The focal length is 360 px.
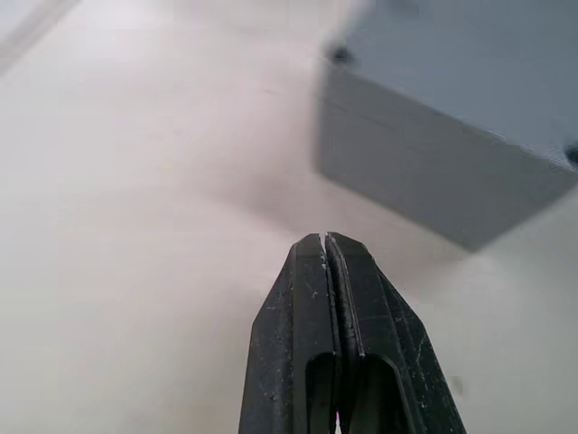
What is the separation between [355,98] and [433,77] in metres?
0.02

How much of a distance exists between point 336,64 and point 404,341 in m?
0.07

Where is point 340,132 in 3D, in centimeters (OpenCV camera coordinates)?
(1.6, -2.7, 11.5)

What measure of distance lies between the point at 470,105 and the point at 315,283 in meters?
0.06

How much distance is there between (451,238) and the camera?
0.13 meters

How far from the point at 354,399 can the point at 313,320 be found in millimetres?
15

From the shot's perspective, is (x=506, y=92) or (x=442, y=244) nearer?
(x=506, y=92)

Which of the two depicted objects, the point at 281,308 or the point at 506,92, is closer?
the point at 281,308

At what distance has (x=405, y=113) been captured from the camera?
0.313 ft

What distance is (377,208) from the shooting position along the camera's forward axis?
140 mm

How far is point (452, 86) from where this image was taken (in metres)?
0.09

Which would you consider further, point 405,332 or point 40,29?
point 40,29

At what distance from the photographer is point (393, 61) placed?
95 millimetres

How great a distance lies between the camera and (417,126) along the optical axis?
97 millimetres

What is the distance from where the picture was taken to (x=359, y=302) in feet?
0.21

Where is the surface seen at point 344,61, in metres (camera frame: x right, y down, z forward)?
(0.015, -0.041, 0.095)

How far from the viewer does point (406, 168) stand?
0.11 meters
